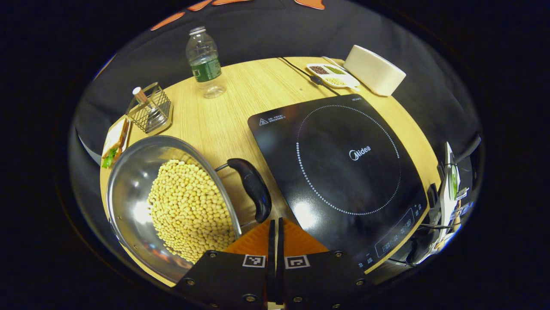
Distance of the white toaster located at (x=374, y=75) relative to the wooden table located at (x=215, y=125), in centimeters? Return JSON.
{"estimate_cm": 44.8}
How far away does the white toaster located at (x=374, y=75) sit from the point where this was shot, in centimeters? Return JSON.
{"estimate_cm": 24.3}
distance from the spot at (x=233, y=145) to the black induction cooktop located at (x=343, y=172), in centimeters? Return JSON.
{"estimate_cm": 17.0}
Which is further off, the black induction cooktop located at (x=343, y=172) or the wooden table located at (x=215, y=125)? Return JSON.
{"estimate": "wooden table"}
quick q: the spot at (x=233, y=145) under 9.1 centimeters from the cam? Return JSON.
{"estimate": false}
